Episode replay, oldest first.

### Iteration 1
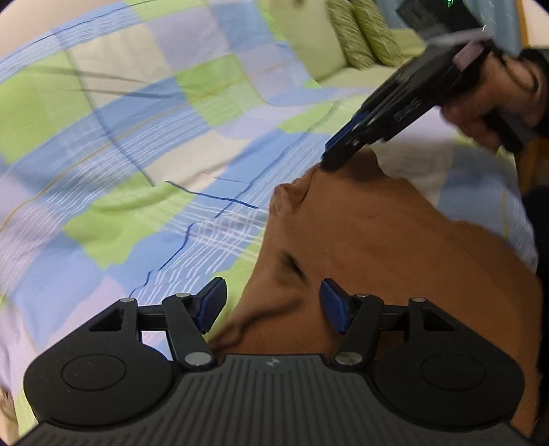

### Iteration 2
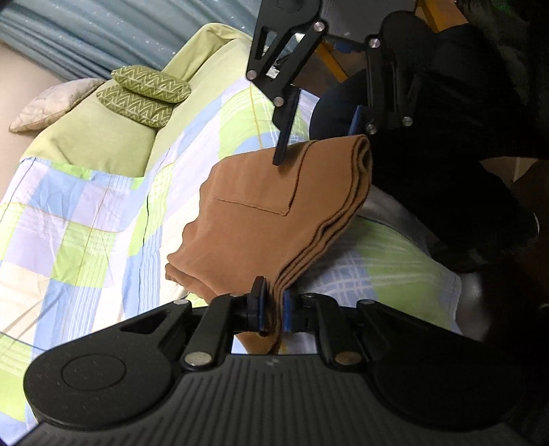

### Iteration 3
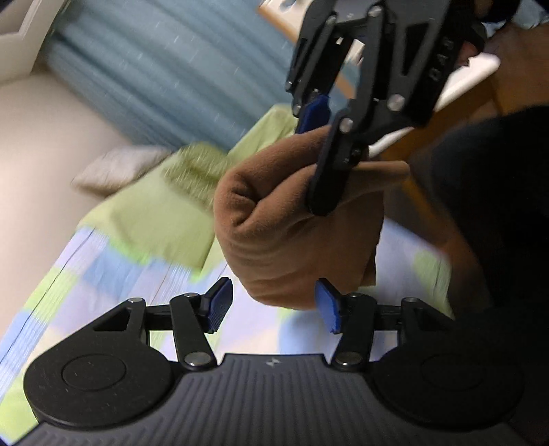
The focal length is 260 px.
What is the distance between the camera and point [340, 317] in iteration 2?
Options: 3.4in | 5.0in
3.4in
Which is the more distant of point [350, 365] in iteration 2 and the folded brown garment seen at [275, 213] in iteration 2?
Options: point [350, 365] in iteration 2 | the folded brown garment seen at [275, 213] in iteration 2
the folded brown garment seen at [275, 213] in iteration 2
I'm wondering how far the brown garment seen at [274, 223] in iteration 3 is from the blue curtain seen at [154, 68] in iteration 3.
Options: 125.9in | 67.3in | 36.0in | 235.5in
67.3in
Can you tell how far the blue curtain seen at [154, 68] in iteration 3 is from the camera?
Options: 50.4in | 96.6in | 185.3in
50.4in
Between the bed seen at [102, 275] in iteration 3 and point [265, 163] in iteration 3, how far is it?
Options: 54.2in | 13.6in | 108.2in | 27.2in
27.2in
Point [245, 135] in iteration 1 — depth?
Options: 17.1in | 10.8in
17.1in
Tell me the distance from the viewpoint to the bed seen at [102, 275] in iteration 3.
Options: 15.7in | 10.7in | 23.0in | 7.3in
23.0in
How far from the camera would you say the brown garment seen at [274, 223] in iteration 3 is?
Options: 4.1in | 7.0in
4.1in
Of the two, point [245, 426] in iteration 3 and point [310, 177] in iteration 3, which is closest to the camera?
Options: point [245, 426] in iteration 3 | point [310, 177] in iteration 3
point [245, 426] in iteration 3
